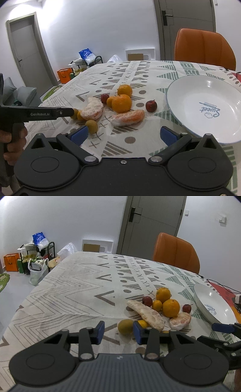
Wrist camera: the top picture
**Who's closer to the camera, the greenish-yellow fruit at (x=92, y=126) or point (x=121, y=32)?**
greenish-yellow fruit at (x=92, y=126)

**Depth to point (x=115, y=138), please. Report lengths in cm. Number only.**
19.2

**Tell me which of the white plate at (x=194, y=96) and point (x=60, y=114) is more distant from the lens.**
white plate at (x=194, y=96)

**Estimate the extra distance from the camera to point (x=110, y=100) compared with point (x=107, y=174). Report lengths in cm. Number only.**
21.6

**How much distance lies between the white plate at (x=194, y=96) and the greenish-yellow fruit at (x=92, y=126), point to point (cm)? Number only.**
23.7

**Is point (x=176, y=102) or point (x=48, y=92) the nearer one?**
point (x=176, y=102)

